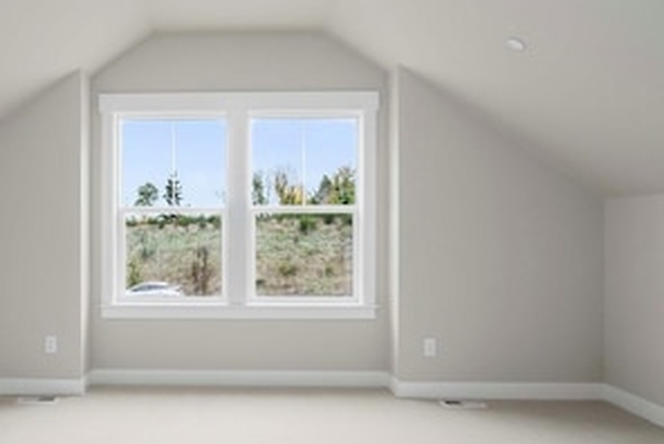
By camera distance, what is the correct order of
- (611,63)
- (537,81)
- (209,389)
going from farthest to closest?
(209,389)
(537,81)
(611,63)

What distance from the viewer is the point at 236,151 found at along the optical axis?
4871mm

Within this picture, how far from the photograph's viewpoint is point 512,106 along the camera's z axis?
4.29m

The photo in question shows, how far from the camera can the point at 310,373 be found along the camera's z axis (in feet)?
15.9

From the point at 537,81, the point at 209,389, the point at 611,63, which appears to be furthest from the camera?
the point at 209,389

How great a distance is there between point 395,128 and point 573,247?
1.41 m

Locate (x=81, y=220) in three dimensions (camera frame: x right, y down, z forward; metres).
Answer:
(-1.69, -0.01, 4.45)

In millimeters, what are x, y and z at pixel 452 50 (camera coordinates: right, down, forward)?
(637, -957, 4015)

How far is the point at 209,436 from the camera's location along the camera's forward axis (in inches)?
144

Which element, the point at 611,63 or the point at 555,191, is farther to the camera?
the point at 555,191

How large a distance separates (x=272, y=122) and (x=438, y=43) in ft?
4.63

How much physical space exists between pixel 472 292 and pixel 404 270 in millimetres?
468

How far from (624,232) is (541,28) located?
76.3 inches

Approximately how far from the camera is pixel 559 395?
488 cm

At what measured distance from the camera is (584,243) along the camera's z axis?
495cm

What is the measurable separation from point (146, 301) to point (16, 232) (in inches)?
40.3

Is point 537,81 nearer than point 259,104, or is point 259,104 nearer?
point 537,81

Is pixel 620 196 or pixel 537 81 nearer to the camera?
pixel 537 81

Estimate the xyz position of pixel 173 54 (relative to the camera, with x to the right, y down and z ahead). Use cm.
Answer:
(-113, -119, 477)

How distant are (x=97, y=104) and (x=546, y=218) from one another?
124 inches

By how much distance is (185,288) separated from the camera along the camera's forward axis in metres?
4.88

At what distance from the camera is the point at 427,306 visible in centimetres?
476

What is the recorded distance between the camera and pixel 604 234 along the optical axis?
4.97 m
